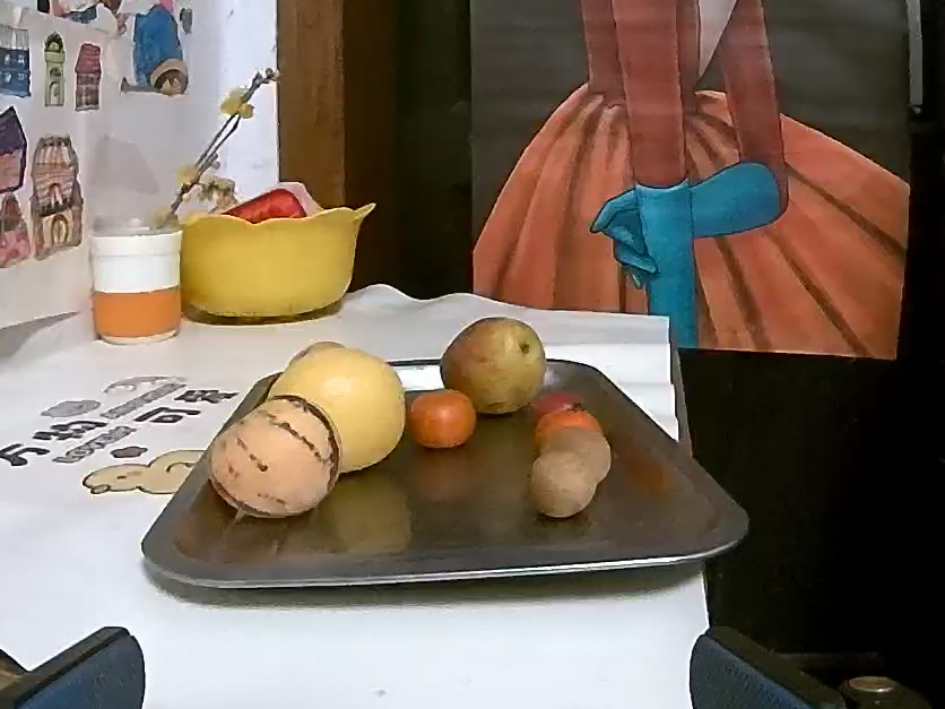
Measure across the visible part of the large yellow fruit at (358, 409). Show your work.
Physical size ≈ 5.6 cm
Opposite edges: (307, 354), (393, 447)
Size in pixels = √((393 - 307)² + (447 - 354)²) = 127 px
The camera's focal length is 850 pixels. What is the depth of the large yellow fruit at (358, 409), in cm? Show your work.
Distance = focal length × physical size / size in pixels = 850 × 5.6 / 127 = 37.5 cm
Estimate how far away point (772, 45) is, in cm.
96.2
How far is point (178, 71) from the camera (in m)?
0.822
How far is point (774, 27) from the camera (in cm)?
95.4
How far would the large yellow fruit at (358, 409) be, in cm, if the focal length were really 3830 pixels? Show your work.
Distance = focal length × physical size / size in pixels = 3830 × 5.6 / 127 = 168.9 cm
